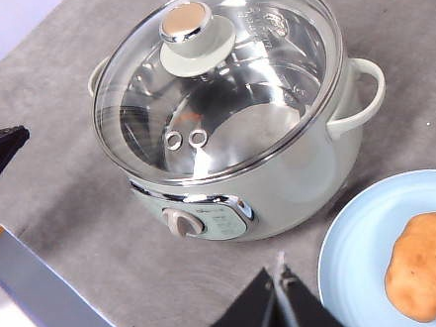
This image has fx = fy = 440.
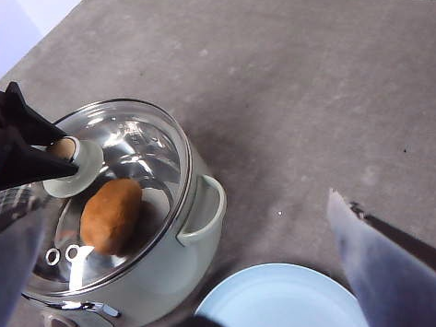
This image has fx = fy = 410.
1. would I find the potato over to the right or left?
Left
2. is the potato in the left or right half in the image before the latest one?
Right
